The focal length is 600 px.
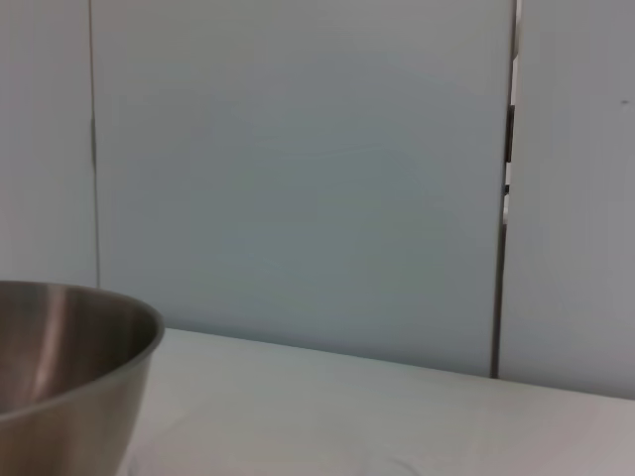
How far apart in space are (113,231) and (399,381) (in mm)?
339

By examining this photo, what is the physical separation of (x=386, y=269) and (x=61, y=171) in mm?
367

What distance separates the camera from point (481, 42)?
458 mm

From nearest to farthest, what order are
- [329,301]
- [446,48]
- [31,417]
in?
[31,417]
[446,48]
[329,301]

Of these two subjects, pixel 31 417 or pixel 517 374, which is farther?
pixel 517 374

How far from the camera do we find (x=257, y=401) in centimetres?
42.5

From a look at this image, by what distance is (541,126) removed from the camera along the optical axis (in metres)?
0.449

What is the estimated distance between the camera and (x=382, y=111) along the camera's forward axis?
49.5 centimetres

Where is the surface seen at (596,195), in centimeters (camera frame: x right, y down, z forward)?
(19.9, -3.2, 44.1)

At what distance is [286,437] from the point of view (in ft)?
1.216

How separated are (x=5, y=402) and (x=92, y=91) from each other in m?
0.383

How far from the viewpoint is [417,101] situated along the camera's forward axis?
48.3 cm

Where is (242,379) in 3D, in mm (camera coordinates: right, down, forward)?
(-63, 108, 466)

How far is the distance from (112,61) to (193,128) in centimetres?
11.1

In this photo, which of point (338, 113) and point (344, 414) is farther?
point (338, 113)

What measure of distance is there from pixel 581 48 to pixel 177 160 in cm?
36.3

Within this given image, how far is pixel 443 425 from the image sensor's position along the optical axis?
39.4 cm

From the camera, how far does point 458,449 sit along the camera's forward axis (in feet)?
1.191

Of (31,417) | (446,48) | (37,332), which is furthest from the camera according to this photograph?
(446,48)

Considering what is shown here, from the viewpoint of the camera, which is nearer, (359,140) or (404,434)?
(404,434)

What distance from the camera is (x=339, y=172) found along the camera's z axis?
0.517 metres

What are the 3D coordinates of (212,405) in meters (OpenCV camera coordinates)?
(-0.077, 0.114, 0.416)

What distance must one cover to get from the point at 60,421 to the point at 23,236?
55.6 cm
